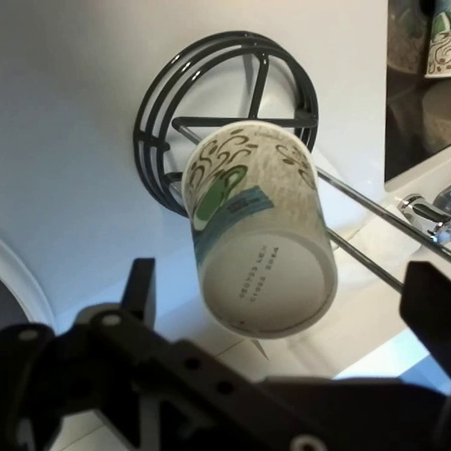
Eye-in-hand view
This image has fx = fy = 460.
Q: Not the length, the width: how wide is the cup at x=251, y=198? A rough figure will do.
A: 6 cm.
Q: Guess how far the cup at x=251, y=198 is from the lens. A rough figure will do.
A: 21 cm.
